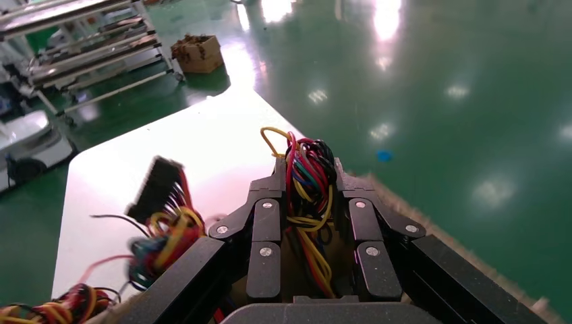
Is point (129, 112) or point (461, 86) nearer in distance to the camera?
point (461, 86)

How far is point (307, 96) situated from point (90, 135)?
1.625 m

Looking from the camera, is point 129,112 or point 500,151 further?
point 129,112

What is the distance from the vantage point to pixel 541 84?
1661 mm

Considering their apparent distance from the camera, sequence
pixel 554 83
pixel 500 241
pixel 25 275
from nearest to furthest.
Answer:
1. pixel 500 241
2. pixel 25 275
3. pixel 554 83

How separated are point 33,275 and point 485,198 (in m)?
1.979

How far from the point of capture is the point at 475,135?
4.776 feet

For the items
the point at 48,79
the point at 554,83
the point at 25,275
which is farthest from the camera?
the point at 48,79

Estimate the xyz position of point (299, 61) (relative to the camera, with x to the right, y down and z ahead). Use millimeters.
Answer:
(97, -865, 2453)

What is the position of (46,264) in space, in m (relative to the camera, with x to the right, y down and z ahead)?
(-1.109, 0.457, 1.338)

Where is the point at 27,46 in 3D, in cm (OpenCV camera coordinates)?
(-206.8, -93.9, 231.2)

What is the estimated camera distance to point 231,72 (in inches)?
99.68

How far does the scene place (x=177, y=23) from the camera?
162.22 inches

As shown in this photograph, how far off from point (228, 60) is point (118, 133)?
1.194 m

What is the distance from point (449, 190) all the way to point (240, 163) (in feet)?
3.224

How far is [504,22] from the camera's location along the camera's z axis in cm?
233.2

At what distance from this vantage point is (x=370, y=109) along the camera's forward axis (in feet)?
5.801

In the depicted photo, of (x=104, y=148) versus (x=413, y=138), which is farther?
(x=413, y=138)

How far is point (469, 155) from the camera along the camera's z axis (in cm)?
136.3

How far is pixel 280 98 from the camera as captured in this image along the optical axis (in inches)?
81.12

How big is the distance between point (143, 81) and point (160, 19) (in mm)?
2523

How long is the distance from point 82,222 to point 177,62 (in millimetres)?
2401

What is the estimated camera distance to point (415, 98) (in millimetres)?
1778
